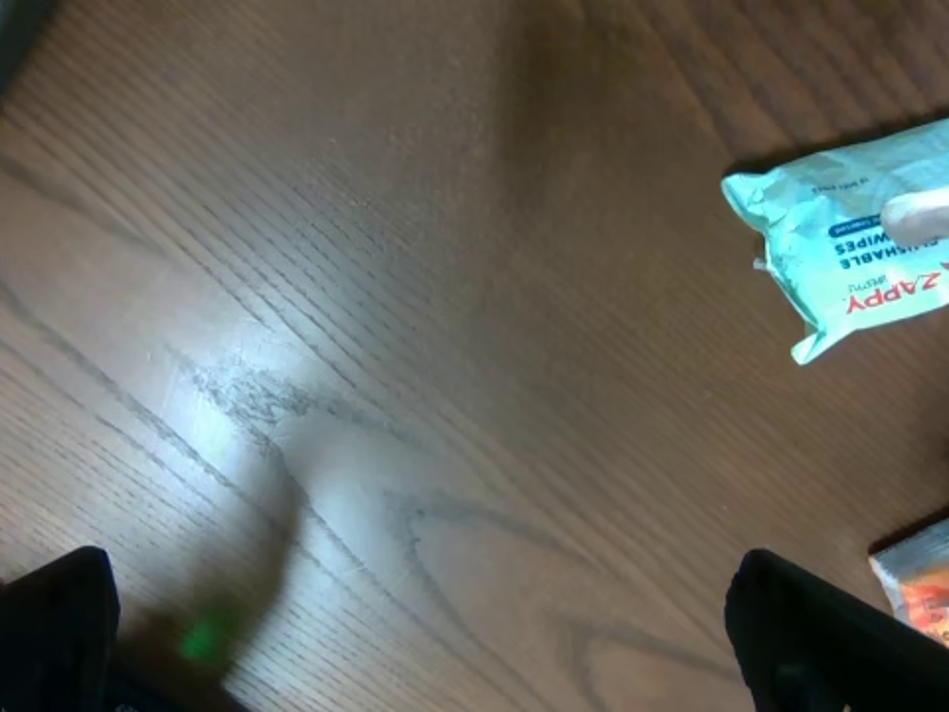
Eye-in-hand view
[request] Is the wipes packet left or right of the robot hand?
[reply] Right
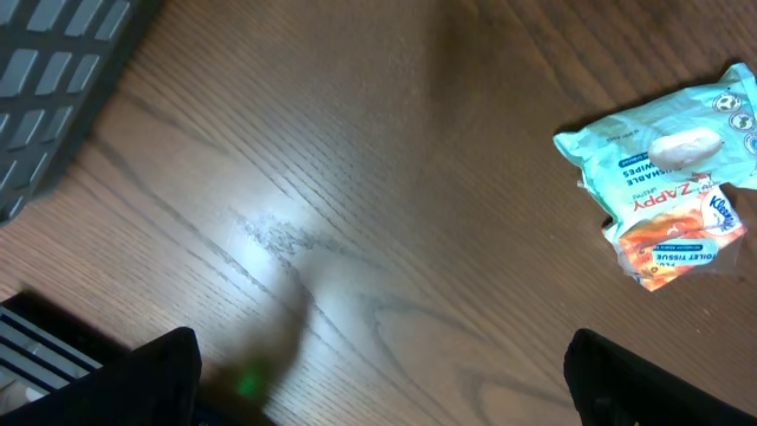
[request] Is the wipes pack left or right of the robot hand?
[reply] Right
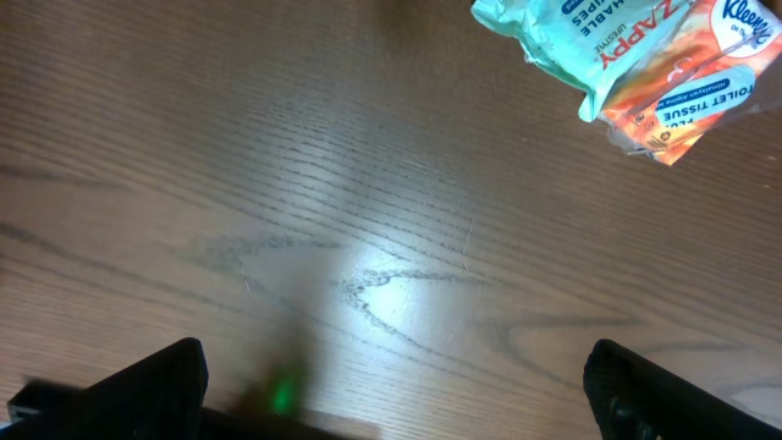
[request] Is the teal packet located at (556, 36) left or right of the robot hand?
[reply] Right
